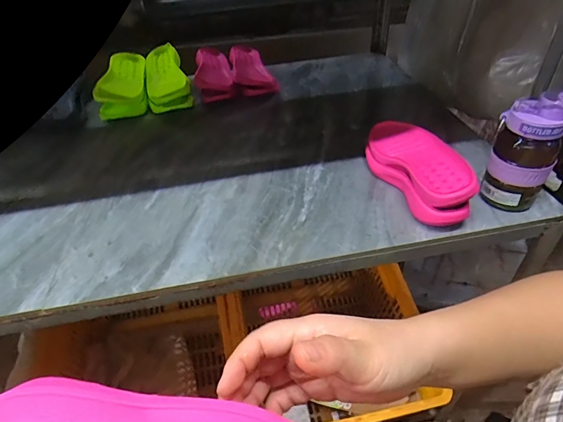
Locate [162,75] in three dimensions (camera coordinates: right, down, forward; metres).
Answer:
(-0.326, -0.370, 1.024)

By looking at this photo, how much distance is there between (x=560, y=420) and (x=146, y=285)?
48.4 cm

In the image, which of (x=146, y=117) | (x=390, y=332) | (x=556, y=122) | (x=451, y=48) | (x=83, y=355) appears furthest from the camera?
(x=83, y=355)

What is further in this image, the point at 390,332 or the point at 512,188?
the point at 512,188

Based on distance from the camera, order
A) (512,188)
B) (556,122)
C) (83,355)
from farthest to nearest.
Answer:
(83,355), (512,188), (556,122)

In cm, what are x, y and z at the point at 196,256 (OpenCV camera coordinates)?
(-12.9, 6.9, 56.5)

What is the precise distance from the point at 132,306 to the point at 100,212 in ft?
0.706

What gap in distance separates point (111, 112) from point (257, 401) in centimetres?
85.8

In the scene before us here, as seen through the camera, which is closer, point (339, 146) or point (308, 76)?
point (339, 146)

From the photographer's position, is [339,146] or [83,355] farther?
[83,355]

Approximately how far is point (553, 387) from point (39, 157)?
0.992 meters

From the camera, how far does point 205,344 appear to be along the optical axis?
4.202ft

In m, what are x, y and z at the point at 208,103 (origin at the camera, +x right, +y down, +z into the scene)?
(-0.188, -0.278, 0.968)

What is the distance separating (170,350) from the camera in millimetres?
1205

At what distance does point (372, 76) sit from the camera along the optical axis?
1099 millimetres

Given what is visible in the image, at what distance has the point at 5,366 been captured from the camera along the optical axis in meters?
1.111

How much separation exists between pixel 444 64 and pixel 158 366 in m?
1.163

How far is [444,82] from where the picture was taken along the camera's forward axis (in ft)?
2.855

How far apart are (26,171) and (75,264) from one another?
422 millimetres

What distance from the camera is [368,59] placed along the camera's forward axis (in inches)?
44.84

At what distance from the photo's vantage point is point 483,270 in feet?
3.308

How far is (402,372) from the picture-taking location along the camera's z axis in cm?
22.6

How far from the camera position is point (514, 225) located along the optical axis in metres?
0.578
